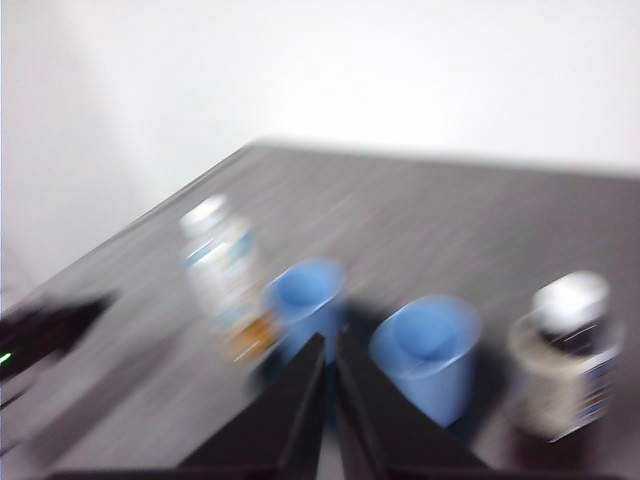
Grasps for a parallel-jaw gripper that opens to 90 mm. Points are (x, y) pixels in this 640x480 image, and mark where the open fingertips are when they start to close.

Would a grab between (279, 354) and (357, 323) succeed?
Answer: No

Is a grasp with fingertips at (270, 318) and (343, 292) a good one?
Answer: Yes

